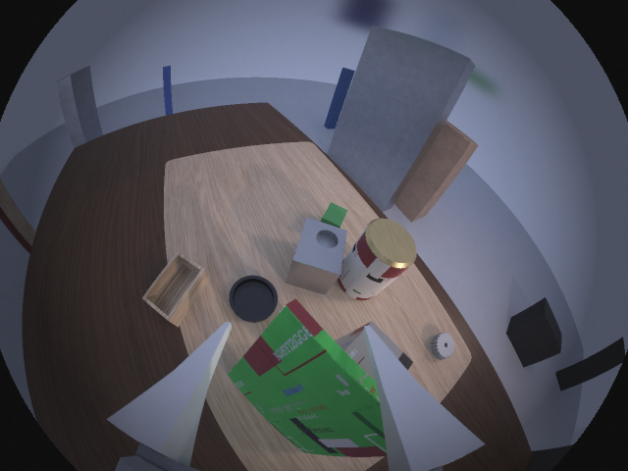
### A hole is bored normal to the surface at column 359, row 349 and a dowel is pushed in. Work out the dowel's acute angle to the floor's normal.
0 deg

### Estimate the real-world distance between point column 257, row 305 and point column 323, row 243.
12 centimetres

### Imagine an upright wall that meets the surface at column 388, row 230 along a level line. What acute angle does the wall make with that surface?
90 deg

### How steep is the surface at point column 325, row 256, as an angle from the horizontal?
0 deg

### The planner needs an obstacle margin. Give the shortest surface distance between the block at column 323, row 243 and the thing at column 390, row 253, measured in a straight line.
1 centimetre

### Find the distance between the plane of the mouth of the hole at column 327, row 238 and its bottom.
1 centimetre

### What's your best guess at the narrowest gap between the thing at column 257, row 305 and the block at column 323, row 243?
2 centimetres

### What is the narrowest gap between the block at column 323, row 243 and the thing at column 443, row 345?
20 centimetres

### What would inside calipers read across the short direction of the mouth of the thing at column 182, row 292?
4 centimetres

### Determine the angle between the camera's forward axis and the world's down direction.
40 deg

